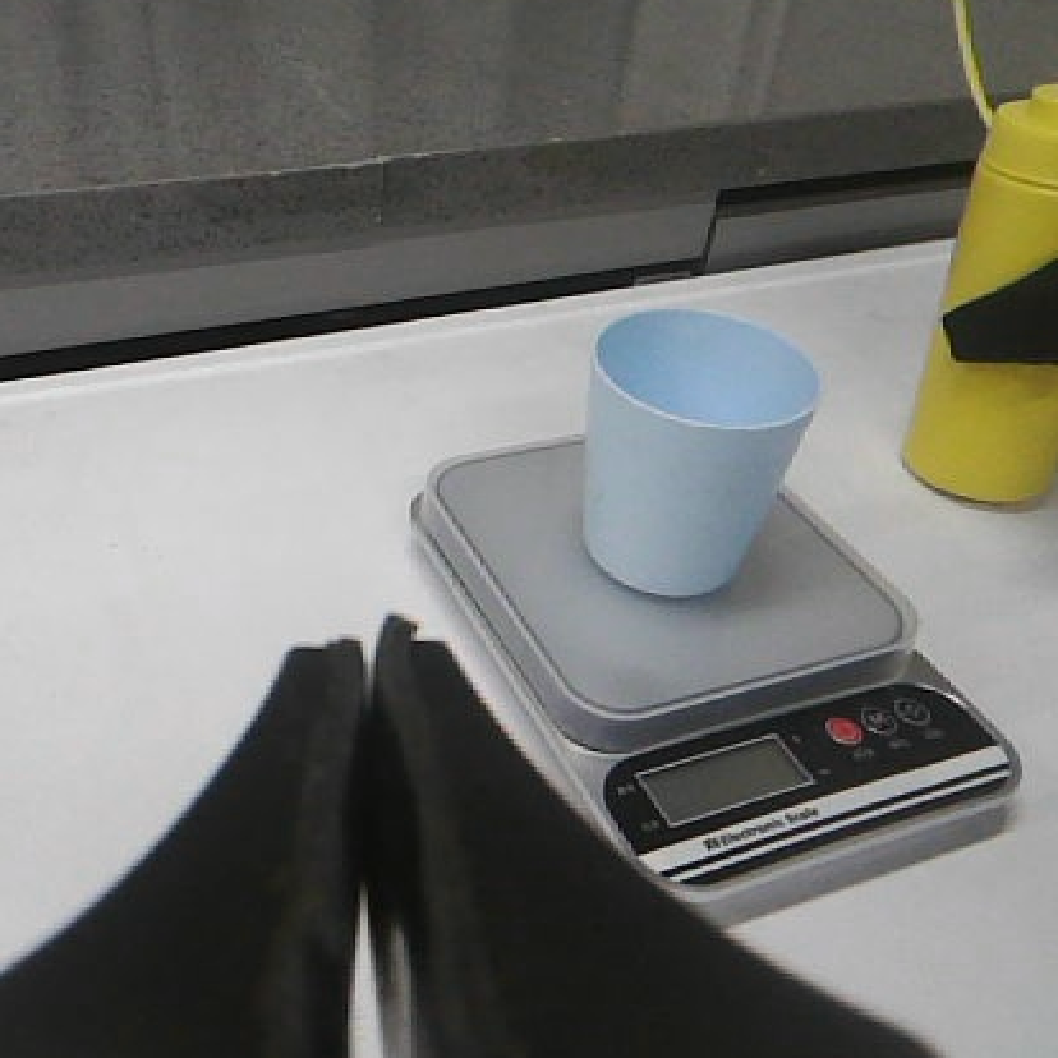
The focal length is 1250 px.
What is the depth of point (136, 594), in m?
0.487
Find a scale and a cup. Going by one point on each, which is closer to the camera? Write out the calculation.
Scale: pixel (762, 742), depth ≈ 41.6 cm
Cup: pixel (701, 397), depth ≈ 45.8 cm
Comparison: 41.6 < 45.8
Closer: scale
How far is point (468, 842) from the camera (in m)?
0.080
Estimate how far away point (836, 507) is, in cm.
56.1
